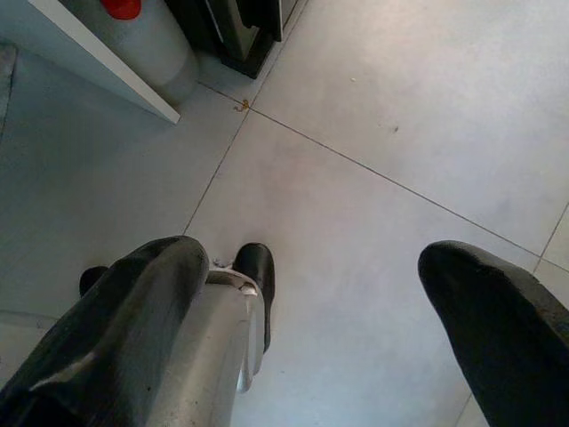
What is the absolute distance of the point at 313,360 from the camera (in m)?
0.63

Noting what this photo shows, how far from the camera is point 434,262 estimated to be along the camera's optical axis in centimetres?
9.7

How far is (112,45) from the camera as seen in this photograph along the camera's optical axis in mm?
422

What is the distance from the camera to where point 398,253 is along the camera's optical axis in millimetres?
628

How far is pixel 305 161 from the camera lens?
2.081ft

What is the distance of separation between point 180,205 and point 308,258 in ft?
0.81

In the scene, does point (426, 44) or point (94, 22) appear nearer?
point (94, 22)

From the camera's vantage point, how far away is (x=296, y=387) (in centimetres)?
63.5

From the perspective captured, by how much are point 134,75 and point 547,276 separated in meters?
0.74

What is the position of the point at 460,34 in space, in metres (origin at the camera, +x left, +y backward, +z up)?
(-0.309, -0.627, 0.309)

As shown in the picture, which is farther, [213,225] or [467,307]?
[213,225]

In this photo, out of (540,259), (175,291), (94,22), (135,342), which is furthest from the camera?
(540,259)

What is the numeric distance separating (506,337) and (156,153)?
64.9 cm

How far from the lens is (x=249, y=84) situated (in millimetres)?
638

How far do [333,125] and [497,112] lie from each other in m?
0.29

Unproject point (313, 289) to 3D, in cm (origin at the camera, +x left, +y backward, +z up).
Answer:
(-4.9, -63.3, -14.1)

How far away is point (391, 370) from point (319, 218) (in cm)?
29.6

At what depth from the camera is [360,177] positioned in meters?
0.63

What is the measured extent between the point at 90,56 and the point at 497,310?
1.449 ft

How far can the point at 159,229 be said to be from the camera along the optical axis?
643 millimetres

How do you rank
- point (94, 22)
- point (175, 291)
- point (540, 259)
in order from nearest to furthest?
point (175, 291), point (94, 22), point (540, 259)

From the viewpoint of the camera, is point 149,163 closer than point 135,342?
No

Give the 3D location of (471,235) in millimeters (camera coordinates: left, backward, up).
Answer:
(-327, -626, -45)
